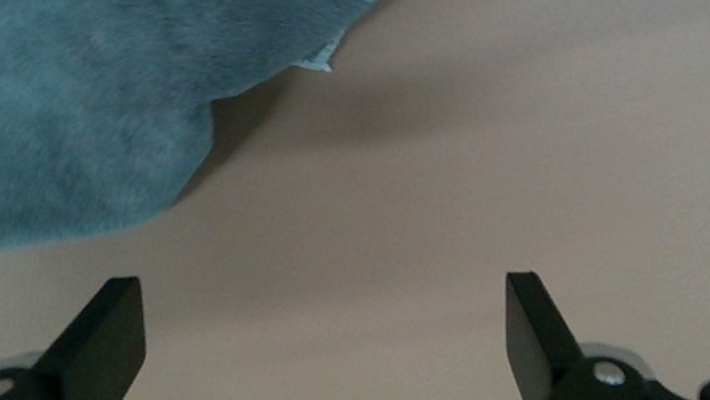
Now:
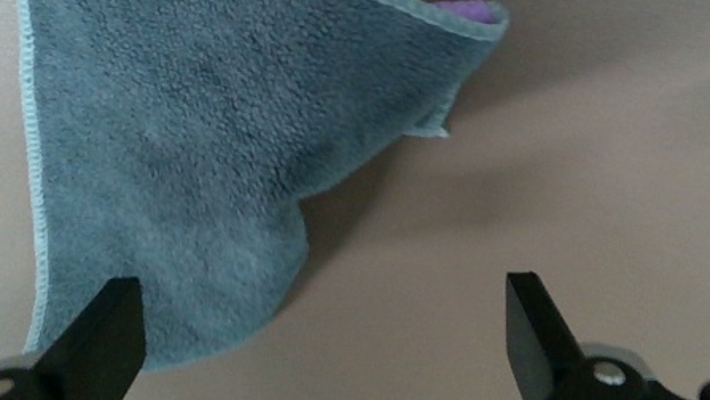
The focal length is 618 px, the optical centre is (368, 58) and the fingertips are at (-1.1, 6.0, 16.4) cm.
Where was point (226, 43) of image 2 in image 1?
out of view
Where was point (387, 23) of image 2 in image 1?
out of view
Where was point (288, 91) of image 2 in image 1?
[215, 17]
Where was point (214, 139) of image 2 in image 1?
[151, 47]
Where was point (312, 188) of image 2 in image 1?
[224, 93]
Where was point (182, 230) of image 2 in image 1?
[112, 119]
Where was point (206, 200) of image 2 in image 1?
[137, 95]
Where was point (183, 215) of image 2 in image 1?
[115, 107]
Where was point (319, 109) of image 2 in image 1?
[236, 33]
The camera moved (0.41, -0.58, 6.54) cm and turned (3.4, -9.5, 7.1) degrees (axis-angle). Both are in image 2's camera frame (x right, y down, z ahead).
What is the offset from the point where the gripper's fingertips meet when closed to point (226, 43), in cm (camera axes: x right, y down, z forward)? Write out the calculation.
In image 1: out of view, so can't triangulate
Estimated depth ≈ 19.2 cm
Right of the camera = (x - centre x) * depth / focal length = (226 - 368) * 19.2 / 618 = -4.4 cm
Down from the camera = (y - centre y) * depth / focal length = (43 - 58) * 19.2 / 618 = -0.5 cm
From the fingertips = (right, down, depth) - fingertips = (-4.4, -0.5, 19.2) - (-1.1, 6.0, 16.4) = (-3.3, -6.5, 2.8) cm
Between the fingers? no
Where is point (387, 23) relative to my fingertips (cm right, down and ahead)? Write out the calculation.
In image 1: out of view, so can't triangulate
Estimated depth ≈ 17.5 cm
Right of the camera = (x - centre x) * depth / focal length = (387 - 368) * 17.5 / 618 = 0.5 cm
Down from the camera = (y - centre y) * depth / focal length = (23 - 58) * 17.5 / 618 = -1.0 cm
From the fingertips = (right, down, depth) - fingertips = (0.5, -1.0, 17.5) - (-1.1, 6.0, 16.4) = (1.6, -7.0, 1.1) cm
Between the fingers? no
